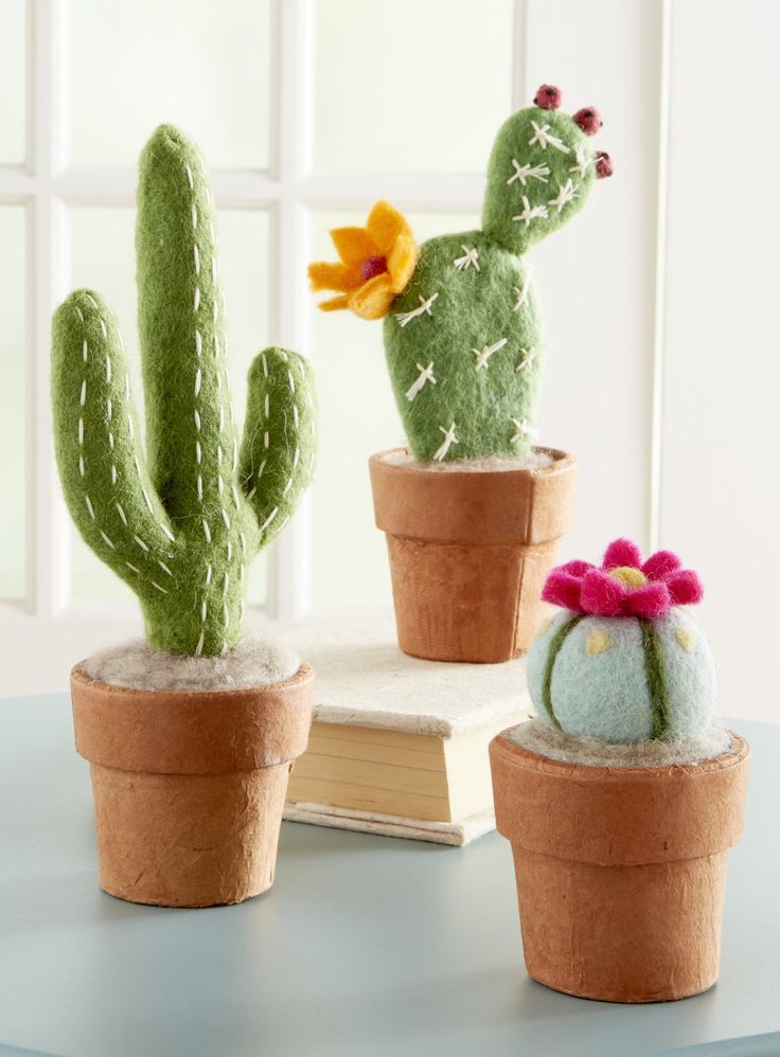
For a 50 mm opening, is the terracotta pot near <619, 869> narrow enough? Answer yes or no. no
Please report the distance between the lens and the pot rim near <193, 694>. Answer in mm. about 852 mm
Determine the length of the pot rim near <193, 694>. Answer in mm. about 86 mm
